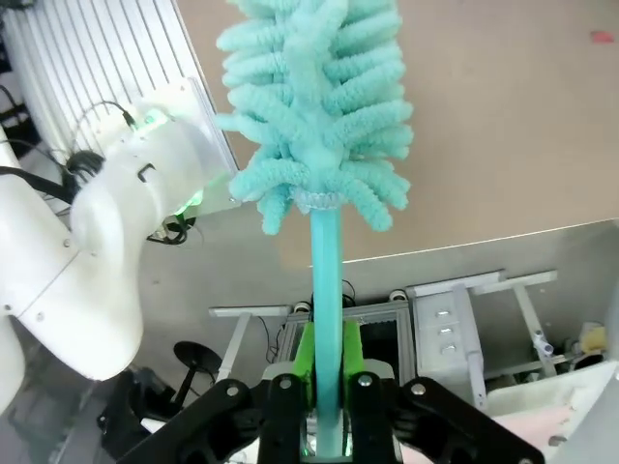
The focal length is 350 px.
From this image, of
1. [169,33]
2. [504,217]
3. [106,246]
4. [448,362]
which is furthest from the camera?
[448,362]

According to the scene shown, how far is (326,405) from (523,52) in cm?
38.1

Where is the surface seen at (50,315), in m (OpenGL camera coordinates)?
(-0.244, -0.070, -0.262)

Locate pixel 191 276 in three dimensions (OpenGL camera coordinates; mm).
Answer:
(-624, -190, -1785)

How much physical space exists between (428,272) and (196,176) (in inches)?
49.17

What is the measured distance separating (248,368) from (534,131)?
2183mm

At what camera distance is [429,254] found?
4.804 feet

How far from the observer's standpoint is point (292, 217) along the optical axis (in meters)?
0.453

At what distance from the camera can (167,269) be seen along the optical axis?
1774 mm

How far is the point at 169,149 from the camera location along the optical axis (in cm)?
46.8

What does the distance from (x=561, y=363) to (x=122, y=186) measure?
2.354 meters

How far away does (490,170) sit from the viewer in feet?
1.210

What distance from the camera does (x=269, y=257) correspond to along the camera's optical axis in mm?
1620

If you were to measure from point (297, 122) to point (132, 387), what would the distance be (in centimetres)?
239.7

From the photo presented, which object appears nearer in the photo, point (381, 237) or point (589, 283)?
point (381, 237)

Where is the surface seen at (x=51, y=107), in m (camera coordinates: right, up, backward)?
(-0.520, 0.271, -0.536)

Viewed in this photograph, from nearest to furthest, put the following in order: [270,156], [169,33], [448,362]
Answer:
[270,156], [169,33], [448,362]

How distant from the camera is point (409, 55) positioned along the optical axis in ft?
1.028

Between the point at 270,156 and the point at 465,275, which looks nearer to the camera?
the point at 270,156

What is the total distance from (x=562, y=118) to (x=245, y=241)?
1.400 m

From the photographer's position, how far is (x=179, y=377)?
2432mm

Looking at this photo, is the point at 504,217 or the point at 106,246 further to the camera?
the point at 504,217

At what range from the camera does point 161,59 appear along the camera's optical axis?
0.474m
